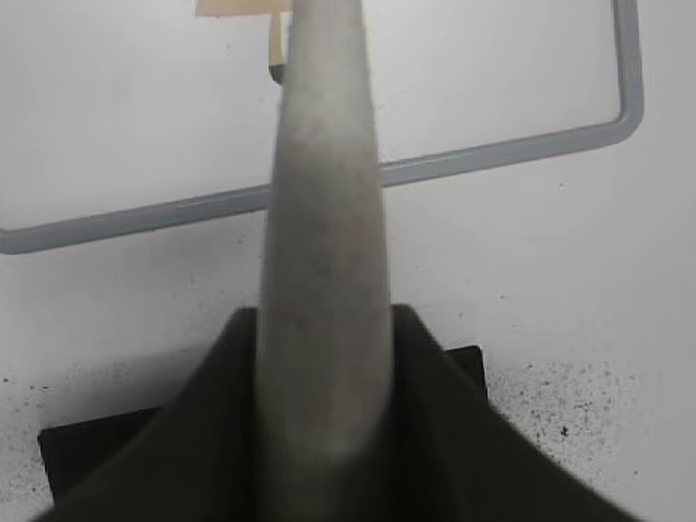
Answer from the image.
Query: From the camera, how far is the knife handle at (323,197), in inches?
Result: The camera is 3.9 in from the knife handle at (323,197).
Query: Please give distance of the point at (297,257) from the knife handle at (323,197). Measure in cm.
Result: The distance is about 0.9 cm.
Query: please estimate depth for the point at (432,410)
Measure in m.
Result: 0.087 m from the camera.
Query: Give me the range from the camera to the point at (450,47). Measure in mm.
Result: About 233 mm.
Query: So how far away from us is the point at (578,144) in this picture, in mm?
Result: Depth: 245 mm.
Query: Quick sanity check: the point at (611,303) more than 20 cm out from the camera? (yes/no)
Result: yes
